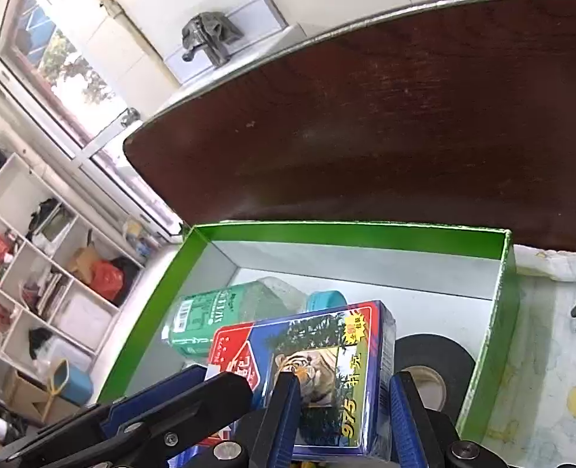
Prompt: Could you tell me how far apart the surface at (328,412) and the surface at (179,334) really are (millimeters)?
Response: Estimated: 172 millimeters.

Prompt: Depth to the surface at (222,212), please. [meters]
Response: The camera is 0.350 meters from the surface at (222,212).

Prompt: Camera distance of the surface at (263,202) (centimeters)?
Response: Maybe 30.0 centimeters.

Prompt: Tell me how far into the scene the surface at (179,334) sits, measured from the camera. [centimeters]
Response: 25.2 centimeters from the camera.

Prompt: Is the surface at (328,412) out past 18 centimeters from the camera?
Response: no

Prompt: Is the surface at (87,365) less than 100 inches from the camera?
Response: yes

